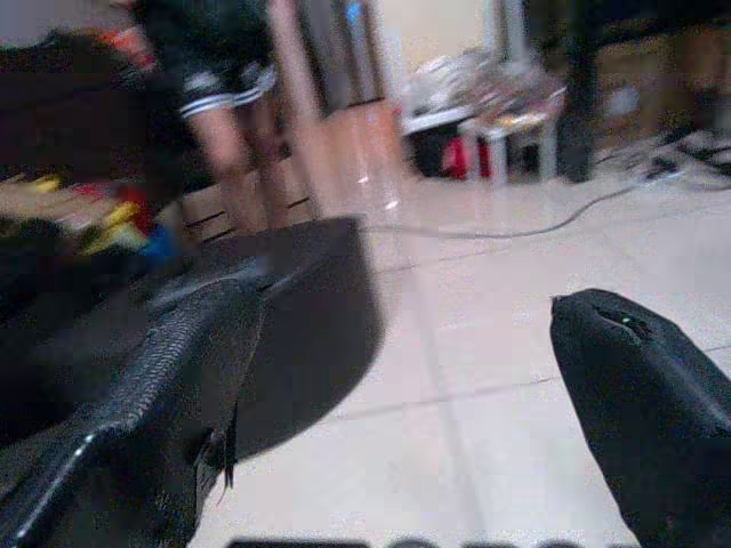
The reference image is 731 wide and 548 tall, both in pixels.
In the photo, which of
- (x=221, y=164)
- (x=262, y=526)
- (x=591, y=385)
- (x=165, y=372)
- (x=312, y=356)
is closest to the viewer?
(x=165, y=372)

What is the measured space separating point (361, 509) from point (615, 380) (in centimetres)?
80.6

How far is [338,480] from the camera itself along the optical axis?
0.84m

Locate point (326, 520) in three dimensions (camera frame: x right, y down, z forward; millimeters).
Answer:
(-73, 416, 783)

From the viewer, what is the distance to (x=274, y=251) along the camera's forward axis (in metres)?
0.94

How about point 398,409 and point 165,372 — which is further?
point 398,409

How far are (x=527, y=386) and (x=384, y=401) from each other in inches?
11.41

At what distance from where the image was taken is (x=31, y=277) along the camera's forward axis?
0.93 m

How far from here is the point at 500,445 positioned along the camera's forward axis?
0.83 meters

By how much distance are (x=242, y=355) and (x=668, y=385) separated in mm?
71

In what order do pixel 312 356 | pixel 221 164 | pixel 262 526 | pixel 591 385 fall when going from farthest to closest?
pixel 221 164
pixel 312 356
pixel 262 526
pixel 591 385

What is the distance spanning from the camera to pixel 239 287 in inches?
3.61

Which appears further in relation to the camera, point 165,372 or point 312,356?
point 312,356

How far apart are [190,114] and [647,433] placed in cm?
121.3

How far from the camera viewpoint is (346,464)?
866 mm

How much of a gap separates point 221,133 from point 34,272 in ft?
1.63

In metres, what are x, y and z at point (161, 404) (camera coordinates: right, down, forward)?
(-0.028, 0.018, 0.062)

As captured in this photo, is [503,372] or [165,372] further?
[503,372]

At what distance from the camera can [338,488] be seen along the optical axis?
828 mm

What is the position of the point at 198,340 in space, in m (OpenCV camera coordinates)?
(-0.026, 0.010, 0.070)

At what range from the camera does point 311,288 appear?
879 millimetres

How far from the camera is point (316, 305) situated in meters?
0.90

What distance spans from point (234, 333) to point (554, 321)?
6.8cm
